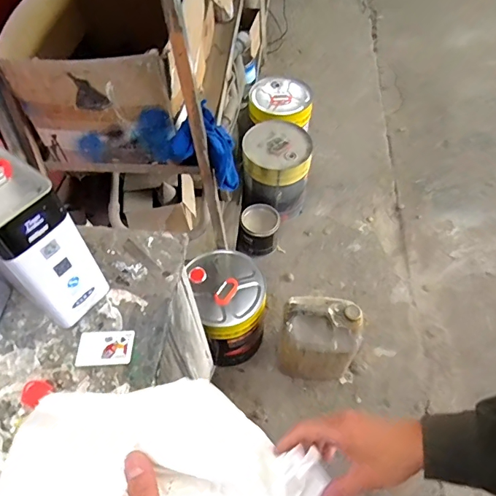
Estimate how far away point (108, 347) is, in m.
0.687
